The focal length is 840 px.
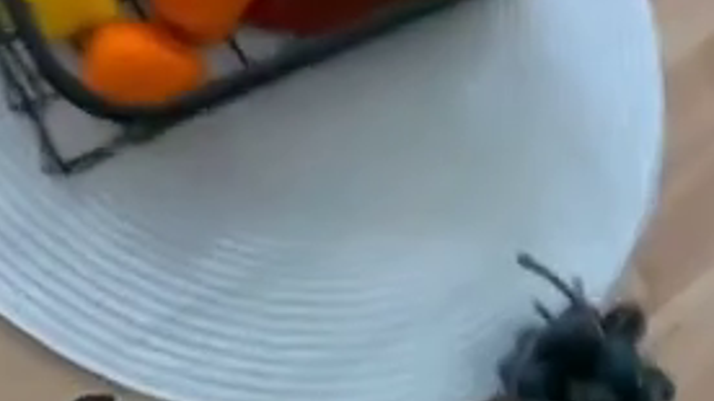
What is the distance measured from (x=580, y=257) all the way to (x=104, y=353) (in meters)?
0.211

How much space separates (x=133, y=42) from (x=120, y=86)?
0.015 metres

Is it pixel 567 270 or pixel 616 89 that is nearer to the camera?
pixel 567 270

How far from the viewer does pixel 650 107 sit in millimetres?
424

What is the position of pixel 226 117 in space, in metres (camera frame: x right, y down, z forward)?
(-0.051, -0.032, 0.325)

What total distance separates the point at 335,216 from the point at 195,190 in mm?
57

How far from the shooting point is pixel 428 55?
37.6 centimetres

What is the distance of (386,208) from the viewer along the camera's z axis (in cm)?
34.4

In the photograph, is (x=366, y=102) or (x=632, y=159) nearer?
(x=366, y=102)

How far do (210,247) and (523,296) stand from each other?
136mm

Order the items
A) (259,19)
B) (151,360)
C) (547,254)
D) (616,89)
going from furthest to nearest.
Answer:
(616,89), (547,254), (259,19), (151,360)

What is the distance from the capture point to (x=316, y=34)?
13.47 inches

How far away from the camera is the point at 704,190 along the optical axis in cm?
42.5

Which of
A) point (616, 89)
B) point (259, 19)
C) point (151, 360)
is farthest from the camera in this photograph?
point (616, 89)

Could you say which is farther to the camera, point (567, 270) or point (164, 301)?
point (567, 270)

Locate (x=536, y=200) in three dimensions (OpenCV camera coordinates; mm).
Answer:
(77, 1, 378)

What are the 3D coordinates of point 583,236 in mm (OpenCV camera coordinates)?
(98, 17, 382)

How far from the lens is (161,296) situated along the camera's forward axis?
292 mm

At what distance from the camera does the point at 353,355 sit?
0.316m

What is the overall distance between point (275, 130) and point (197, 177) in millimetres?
39

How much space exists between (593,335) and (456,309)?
0.055 metres

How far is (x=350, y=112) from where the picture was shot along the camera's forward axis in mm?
350

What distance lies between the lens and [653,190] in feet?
1.346
